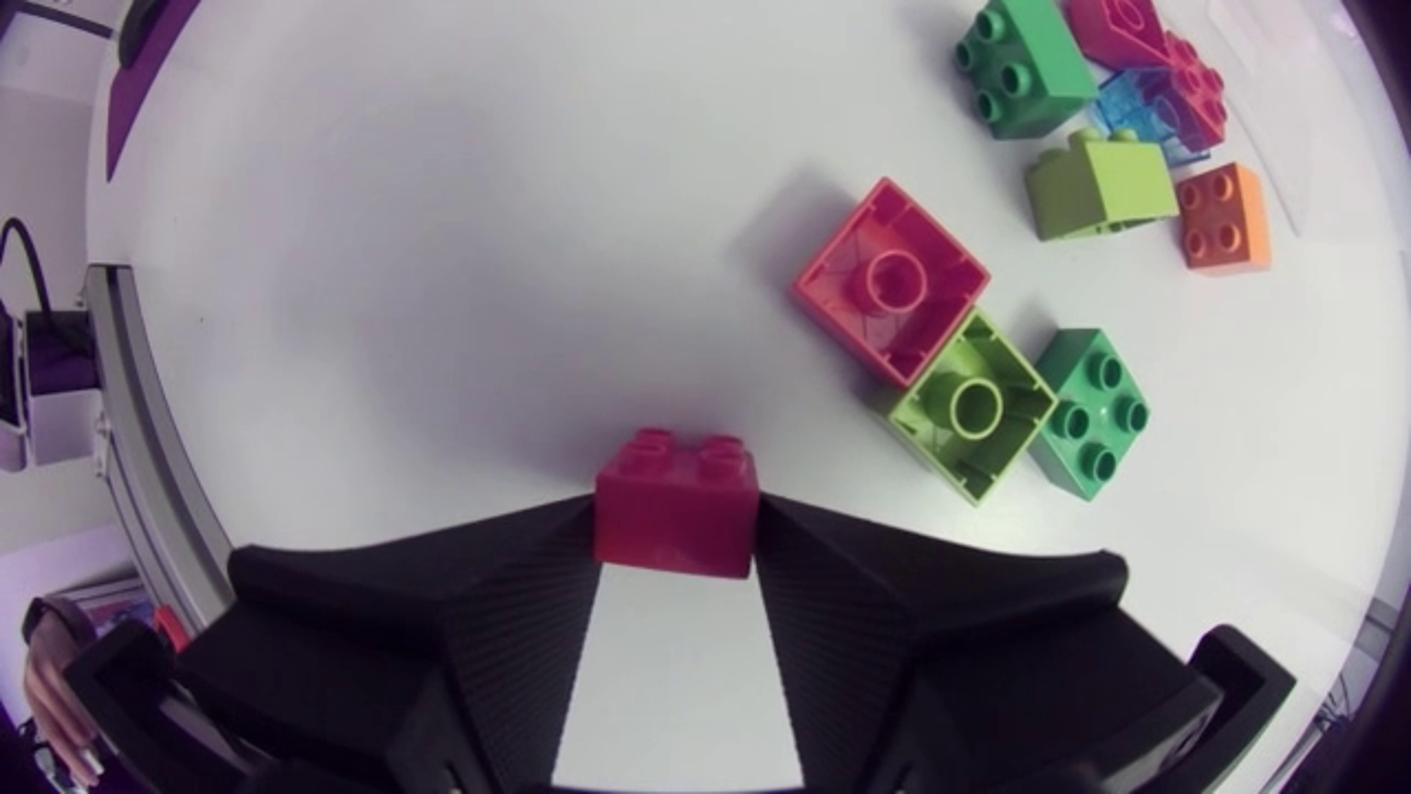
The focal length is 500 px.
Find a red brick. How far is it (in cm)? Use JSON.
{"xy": [677, 501], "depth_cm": 11.9}
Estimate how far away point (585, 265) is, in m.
0.123
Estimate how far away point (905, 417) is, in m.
0.106
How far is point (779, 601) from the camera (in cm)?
10.6
